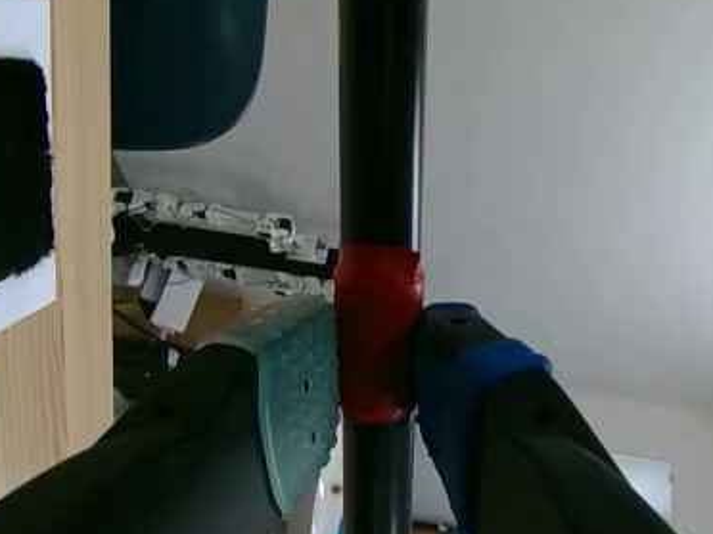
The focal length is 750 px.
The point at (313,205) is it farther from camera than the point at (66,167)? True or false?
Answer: true
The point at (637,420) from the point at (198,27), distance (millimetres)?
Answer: 2527 mm
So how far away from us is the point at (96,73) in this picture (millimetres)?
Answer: 593 mm
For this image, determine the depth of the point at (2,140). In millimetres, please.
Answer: 347 mm
